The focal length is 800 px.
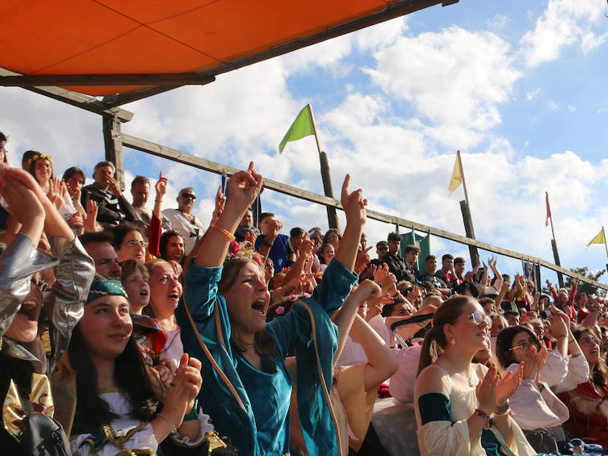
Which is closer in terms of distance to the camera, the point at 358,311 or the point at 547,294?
the point at 358,311

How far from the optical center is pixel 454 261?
460 inches

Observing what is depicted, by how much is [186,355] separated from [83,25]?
3.45 metres

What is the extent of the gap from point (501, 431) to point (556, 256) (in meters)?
16.2

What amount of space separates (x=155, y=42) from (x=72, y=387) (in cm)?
354

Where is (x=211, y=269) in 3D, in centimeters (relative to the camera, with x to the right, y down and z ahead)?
(-32, 15, 282)

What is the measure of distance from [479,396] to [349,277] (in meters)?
0.87

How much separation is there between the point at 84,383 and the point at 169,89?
402 cm

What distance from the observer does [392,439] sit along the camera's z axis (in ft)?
13.6

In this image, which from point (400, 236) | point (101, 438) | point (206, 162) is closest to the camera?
point (101, 438)

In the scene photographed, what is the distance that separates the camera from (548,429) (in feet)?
16.8

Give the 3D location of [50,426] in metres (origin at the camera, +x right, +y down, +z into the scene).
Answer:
(-0.68, 0.53, 2.14)

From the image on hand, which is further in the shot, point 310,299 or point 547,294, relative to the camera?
point 547,294

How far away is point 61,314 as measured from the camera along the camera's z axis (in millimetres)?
2538

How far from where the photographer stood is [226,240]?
2.80 m

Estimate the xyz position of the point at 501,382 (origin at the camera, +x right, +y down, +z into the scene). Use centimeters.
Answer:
(96, 75, 378)

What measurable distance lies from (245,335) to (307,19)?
3.07m

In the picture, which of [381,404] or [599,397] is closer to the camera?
[381,404]

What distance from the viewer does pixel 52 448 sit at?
210 centimetres

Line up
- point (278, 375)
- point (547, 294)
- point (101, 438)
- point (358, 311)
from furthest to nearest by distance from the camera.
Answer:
point (547, 294) > point (358, 311) > point (278, 375) > point (101, 438)

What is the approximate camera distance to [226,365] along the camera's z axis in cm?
287

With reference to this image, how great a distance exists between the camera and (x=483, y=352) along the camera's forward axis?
407 centimetres

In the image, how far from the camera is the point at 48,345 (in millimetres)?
2520
